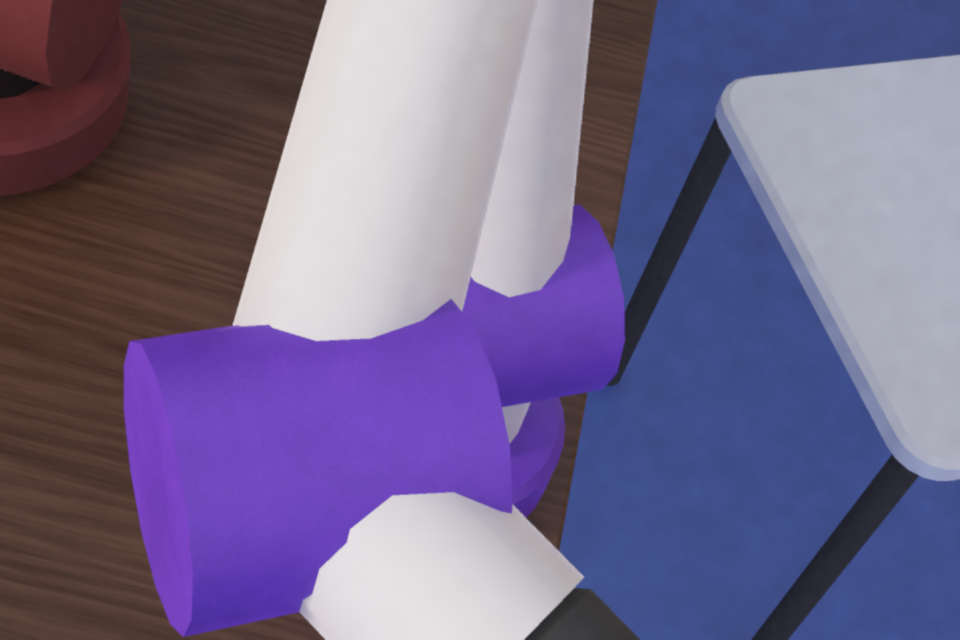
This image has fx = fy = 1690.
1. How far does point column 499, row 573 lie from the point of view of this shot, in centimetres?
40.3
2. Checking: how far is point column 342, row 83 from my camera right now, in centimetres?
44.0
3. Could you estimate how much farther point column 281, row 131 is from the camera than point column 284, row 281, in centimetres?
39.8
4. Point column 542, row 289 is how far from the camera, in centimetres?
62.0
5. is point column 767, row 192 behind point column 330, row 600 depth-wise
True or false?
True
